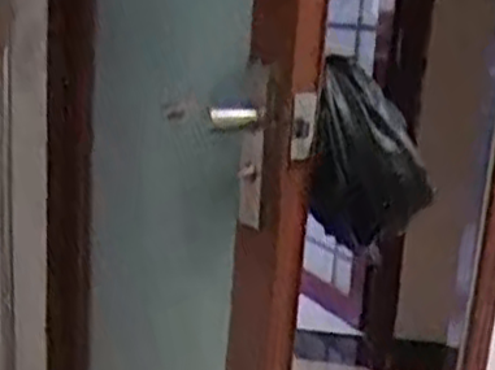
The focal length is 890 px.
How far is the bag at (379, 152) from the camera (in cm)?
84.0
